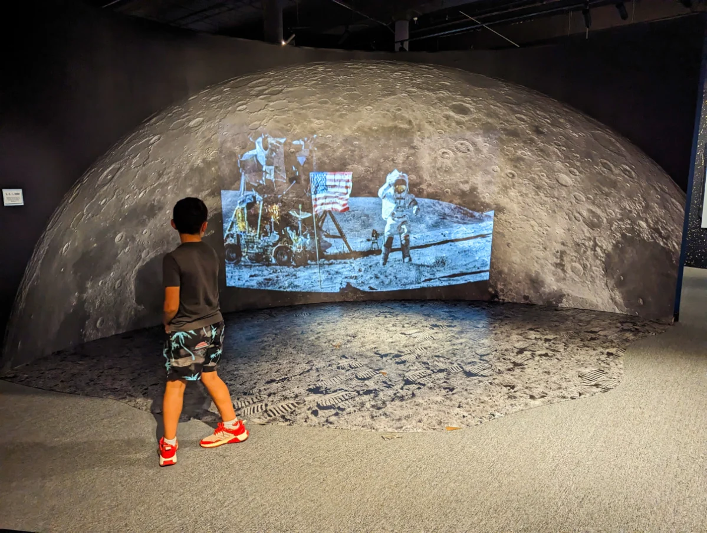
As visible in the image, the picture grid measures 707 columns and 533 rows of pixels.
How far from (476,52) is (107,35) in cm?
421

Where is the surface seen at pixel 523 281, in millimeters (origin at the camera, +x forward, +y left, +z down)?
(6594, -2414, 218)

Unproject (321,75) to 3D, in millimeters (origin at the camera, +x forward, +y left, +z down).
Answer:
(5770, 396, -2377)

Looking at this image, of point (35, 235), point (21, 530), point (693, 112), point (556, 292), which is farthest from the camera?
point (556, 292)

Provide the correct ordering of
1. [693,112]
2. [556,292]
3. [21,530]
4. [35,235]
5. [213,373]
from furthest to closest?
[556,292], [693,112], [35,235], [213,373], [21,530]

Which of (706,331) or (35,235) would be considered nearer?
(35,235)

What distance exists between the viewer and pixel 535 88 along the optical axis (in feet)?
19.3

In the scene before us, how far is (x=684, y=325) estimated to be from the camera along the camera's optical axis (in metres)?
5.38

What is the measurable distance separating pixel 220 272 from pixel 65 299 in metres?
1.92

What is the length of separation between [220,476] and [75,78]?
371 centimetres

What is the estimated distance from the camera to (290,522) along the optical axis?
216 centimetres

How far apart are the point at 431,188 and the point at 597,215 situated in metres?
2.17

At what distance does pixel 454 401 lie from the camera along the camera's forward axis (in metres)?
3.46

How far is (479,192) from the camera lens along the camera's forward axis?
256 inches

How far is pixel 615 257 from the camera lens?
5828 mm

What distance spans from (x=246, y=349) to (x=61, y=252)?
195cm

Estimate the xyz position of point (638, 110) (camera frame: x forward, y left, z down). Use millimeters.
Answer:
(5410, -3322, -1816)

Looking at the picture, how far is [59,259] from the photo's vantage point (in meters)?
4.34

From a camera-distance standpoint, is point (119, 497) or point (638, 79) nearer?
point (119, 497)

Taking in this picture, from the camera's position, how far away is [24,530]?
2.12m

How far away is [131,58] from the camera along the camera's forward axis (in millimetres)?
4520

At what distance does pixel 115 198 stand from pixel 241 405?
2.66 m

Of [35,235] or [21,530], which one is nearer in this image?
[21,530]
